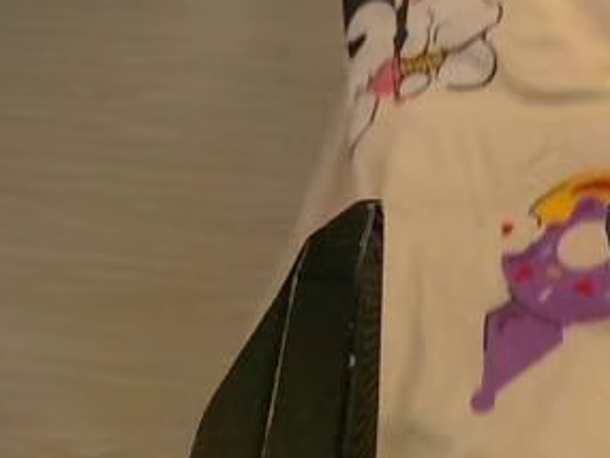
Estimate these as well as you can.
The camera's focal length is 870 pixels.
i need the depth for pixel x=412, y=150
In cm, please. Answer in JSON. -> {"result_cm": 48.4}
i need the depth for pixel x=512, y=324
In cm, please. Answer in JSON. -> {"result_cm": 39.9}
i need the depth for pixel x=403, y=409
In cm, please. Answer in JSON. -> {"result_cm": 41.4}
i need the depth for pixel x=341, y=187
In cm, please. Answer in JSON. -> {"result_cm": 60.0}
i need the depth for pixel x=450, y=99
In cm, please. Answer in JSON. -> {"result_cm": 48.8}
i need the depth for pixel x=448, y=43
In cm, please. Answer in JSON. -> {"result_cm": 50.5}
